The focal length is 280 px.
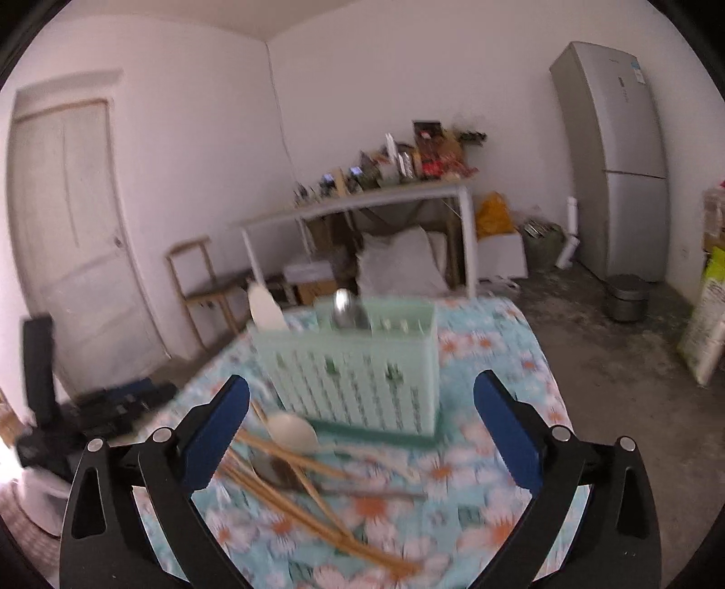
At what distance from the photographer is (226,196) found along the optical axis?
73.01 inches

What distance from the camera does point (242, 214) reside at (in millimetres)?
1997

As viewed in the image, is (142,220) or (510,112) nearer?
(142,220)

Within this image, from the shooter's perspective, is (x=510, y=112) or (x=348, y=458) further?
(x=510, y=112)

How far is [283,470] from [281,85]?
3097mm

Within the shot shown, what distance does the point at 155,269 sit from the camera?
1400 mm

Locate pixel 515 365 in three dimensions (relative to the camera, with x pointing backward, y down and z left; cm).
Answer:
(-31.5, 8.6, -20.5)

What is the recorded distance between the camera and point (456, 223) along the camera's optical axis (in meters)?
1.722

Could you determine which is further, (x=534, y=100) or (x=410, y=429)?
(x=534, y=100)

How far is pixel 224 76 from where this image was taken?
5.353 ft

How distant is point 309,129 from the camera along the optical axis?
2251mm

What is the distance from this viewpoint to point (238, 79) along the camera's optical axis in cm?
176.6

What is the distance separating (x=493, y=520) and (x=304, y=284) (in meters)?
1.461

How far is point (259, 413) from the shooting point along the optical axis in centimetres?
32.3

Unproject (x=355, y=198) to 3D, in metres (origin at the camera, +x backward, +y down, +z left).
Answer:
(-1.058, -0.403, 0.015)

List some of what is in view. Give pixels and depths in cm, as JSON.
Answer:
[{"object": "cloth", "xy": [472, 446], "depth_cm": 23.1}]

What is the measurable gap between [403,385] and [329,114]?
2.585 m

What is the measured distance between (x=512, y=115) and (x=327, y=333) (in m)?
2.289
